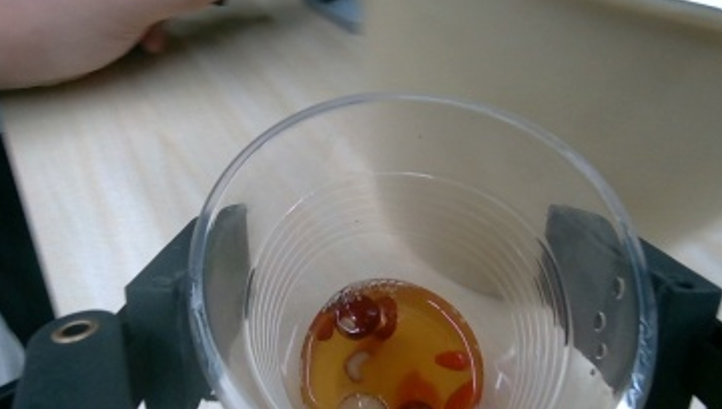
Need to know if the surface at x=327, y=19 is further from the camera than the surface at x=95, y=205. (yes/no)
yes
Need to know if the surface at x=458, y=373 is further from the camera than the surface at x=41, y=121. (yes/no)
no
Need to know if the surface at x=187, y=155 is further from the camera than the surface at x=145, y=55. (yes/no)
no
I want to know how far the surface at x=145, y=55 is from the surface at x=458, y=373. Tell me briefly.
I'd say 0.260 m.
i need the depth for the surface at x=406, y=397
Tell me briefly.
The surface at x=406, y=397 sits about 0.081 m away.
